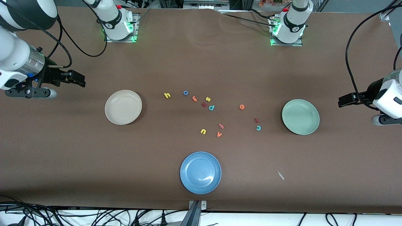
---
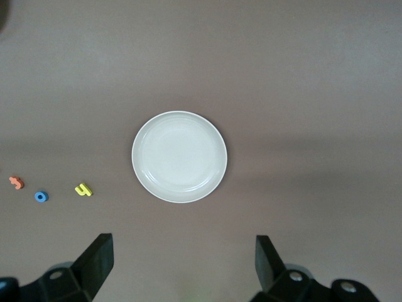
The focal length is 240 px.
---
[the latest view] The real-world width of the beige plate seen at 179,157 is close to 7.9 in.
